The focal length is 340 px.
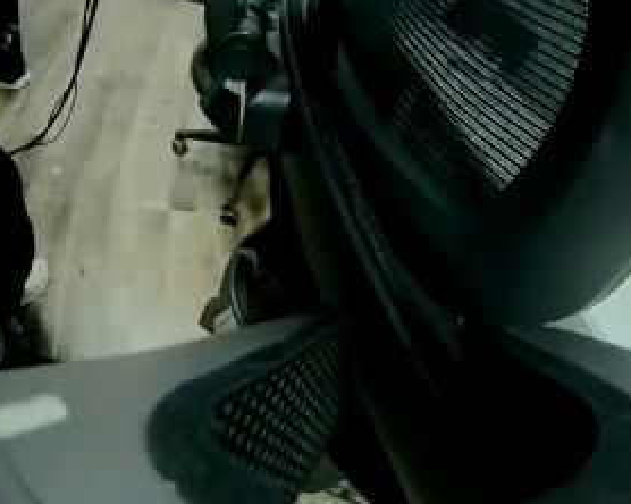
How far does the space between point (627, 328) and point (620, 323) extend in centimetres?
2.2

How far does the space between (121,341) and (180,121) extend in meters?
0.952

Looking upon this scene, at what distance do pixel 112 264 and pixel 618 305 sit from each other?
1417 mm

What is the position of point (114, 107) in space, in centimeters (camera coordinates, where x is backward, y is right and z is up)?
(-140.2, -91.9, 57.1)

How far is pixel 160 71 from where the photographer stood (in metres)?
1.603

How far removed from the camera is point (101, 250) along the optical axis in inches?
43.70

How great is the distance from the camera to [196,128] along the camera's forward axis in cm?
149.5

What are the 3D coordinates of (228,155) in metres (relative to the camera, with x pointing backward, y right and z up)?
(-1.471, -0.387, 0.398)

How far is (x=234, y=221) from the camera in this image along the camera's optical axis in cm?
130.0

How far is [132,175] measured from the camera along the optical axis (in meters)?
1.278

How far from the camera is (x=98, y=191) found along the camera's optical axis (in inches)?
47.33

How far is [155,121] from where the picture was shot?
144.1cm

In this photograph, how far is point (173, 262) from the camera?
1.176 meters

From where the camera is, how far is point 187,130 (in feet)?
4.455

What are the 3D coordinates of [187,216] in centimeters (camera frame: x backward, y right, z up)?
(-127.3, -46.6, 11.3)
